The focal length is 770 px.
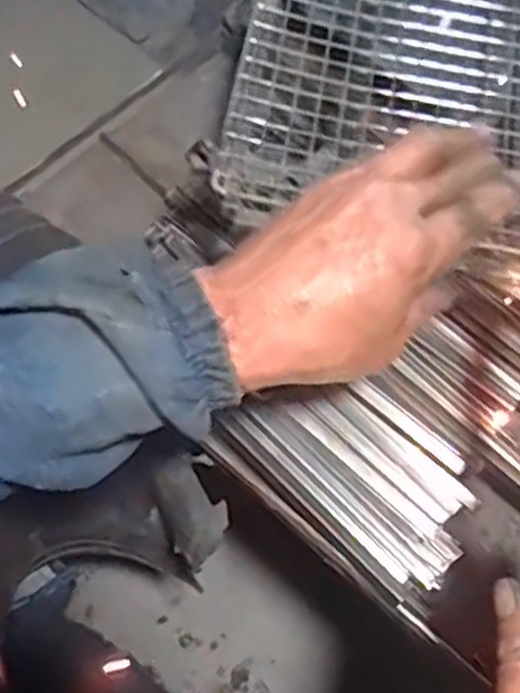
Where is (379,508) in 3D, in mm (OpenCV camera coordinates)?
(69, 95, 439)

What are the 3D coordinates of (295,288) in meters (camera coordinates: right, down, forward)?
(0.015, -0.023, 0.327)

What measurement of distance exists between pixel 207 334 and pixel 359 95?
0.197 m

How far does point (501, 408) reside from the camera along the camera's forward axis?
485 mm

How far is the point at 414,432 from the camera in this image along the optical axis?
1.494 ft

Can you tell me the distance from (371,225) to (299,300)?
1.68 inches

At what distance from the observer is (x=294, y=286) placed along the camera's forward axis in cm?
32.7

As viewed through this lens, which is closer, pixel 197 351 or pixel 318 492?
pixel 197 351

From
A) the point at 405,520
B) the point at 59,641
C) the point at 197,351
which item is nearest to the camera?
the point at 197,351

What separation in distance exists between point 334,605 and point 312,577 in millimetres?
50

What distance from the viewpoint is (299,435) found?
45.1 centimetres

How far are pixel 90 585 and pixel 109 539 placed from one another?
0.266 meters

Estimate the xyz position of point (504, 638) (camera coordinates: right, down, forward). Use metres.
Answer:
(0.102, 0.122, 0.307)

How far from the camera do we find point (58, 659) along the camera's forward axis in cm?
50.6

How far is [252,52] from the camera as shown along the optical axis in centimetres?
44.6

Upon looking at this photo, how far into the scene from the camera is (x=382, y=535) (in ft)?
1.423

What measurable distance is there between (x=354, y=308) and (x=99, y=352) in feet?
0.349

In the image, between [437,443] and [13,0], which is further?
[13,0]

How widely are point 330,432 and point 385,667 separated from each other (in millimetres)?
538

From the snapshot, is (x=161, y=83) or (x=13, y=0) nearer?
(x=161, y=83)

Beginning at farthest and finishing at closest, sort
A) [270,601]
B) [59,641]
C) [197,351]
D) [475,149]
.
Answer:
[270,601]
[59,641]
[475,149]
[197,351]

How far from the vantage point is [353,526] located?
43.8cm

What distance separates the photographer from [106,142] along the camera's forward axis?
22.94 inches
